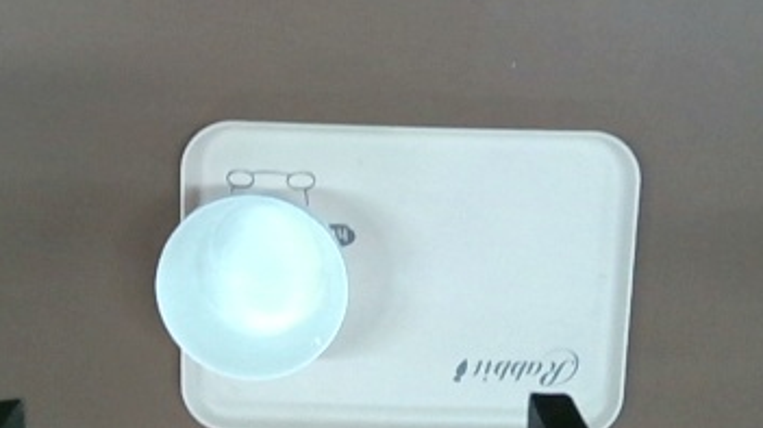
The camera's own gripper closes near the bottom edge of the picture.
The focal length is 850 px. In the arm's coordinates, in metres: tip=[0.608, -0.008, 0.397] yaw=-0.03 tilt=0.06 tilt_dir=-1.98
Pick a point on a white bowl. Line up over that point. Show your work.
White bowl: pixel (253, 274)
Going straight down, the gripper lands at: (333, 99)
Gap right in the picture ≈ -0.056 m
Gap up in the picture ≈ -0.115 m
Picture right, in the arm's axes = (cos(yaw), sin(yaw)) = (cos(-0.03), sin(-0.03)) = (1.000, -0.030)
Picture up, in the arm's axes = (-sin(yaw), cos(yaw)) = (0.030, 1.000)
Move = gap right × picture right + gap up × picture up = -0.056 × (1.000, -0.030) + (-0.115) × (0.030, 1.000) = (-0.059, -0.113) m
Goal = tip + move = (0.608, -0.008) + (-0.059, -0.113) = (0.549, -0.121) m
Length of the move = √((-0.059)² + (-0.113)²) = 0.127 m
Lined up already (within 0.02 m)? 0.127 ≥ 0.02, so no
